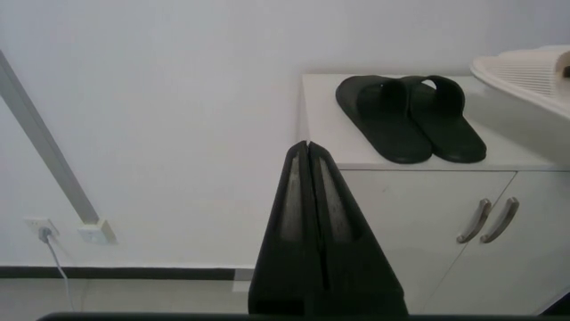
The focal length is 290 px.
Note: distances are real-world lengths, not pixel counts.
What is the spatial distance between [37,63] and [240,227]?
1.626ft

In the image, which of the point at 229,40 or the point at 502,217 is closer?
the point at 502,217

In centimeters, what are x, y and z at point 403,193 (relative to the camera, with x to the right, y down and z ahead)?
(13.1, 2.9, 30.7)

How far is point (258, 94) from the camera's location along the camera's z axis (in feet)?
1.611

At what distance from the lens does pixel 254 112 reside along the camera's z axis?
51.1 centimetres

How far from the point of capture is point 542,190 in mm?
318

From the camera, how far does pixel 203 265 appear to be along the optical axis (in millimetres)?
800

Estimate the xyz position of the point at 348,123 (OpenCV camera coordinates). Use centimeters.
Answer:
(7.9, -5.0, 33.9)

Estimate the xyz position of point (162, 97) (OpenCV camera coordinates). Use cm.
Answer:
(-20.4, -11.7, 48.7)

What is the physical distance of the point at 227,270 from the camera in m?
0.810

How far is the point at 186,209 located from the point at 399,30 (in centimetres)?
55.4

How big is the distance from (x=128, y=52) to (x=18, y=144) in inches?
12.12

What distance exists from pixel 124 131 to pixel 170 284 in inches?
19.61

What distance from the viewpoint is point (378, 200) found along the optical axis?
312mm

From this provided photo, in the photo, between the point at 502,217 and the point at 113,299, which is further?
the point at 113,299

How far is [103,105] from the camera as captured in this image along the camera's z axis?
0.492 meters

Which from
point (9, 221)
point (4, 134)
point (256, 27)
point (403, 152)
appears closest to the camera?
point (403, 152)

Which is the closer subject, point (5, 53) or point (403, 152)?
point (403, 152)

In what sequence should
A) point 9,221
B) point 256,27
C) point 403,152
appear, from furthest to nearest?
point 9,221, point 256,27, point 403,152

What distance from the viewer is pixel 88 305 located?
2.516 ft

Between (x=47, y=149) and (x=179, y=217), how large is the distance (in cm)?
28.7

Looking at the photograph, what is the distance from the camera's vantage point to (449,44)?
455mm

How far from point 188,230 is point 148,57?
0.419m
